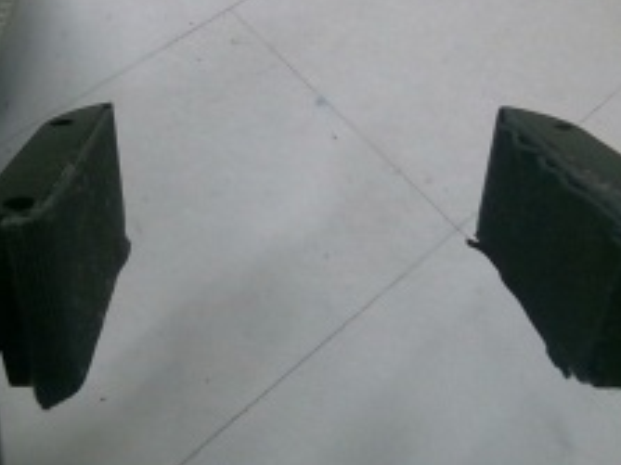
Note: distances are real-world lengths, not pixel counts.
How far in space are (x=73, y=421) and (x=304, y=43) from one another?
0.118 meters

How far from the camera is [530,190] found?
96mm

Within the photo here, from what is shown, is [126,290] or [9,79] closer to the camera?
[126,290]

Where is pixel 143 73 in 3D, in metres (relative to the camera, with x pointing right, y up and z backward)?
(-0.047, 0.045, -0.167)

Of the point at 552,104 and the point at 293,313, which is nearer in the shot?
the point at 293,313

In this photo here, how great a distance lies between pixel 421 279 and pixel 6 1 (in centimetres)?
11.8

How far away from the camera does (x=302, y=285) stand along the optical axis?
146 mm

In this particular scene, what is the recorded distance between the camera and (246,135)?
0.161 metres

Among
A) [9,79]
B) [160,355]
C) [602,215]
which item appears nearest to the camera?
[602,215]

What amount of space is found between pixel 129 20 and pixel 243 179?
2.51 inches

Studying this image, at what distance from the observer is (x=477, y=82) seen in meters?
0.174

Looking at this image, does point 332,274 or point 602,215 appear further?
point 332,274

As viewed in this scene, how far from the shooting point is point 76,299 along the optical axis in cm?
8.4

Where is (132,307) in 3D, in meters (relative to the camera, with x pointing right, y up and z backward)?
(-0.042, -0.018, -0.140)

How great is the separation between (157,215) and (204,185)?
0.015 metres

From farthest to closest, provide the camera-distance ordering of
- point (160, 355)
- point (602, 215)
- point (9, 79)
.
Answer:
point (9, 79) → point (160, 355) → point (602, 215)

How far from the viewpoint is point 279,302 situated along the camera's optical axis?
144 mm

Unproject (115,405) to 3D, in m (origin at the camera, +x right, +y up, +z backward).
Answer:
(-0.043, -0.038, -0.131)

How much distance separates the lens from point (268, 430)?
0.132 metres

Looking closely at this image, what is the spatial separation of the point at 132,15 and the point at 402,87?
0.271ft

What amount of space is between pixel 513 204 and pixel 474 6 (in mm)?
108

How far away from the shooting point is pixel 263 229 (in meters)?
0.151

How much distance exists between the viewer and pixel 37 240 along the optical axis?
74mm
